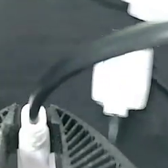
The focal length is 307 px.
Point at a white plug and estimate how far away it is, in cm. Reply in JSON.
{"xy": [34, 154], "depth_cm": 11.9}
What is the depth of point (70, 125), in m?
0.119
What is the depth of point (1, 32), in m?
0.237
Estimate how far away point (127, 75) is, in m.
0.196
